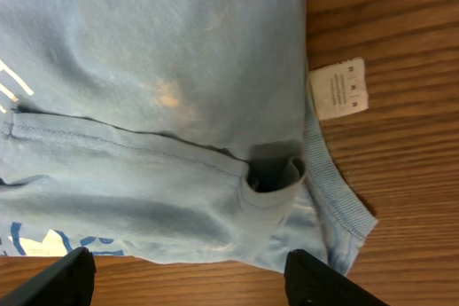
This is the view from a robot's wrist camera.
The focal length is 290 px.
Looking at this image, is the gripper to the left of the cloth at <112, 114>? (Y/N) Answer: N
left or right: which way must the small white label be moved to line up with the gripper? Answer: Left
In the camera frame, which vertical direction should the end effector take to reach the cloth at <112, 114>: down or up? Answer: Up
